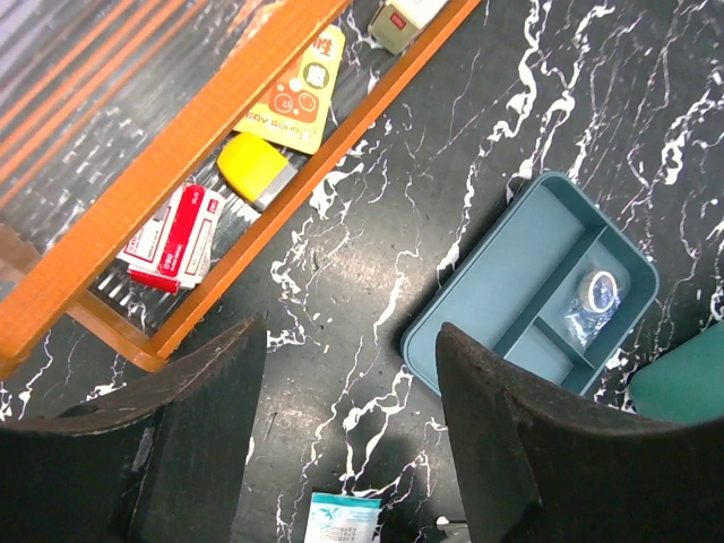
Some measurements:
Please report the distance between the lens and point 412,125.
[A] 57.6 cm [B] 38.4 cm
[B] 38.4 cm
Tell me which of point 224,368 and point 298,276 is more distant from the lens.
[A] point 224,368 [B] point 298,276
[B] point 298,276
Give the depth of point 327,367 relative to the camera.
[A] 36.9 cm [B] 71.9 cm
[A] 36.9 cm
Tell me the distance from the camera to point 164,511.
[A] 7.4 cm [B] 3.4 cm [C] 16.0 cm
[A] 7.4 cm
What distance separates point 318,320 from the camera?
[A] 56.2 cm [B] 36.8 cm
[B] 36.8 cm
Is point 296,39 nearer than 12 cm to the camera or not?
[A] Yes [B] No
[B] No
Give me the direct distance from point 296,39 to point 412,125.
[A] 19.5 cm [B] 62.4 cm [C] 34.9 cm [D] 111.6 cm
[A] 19.5 cm
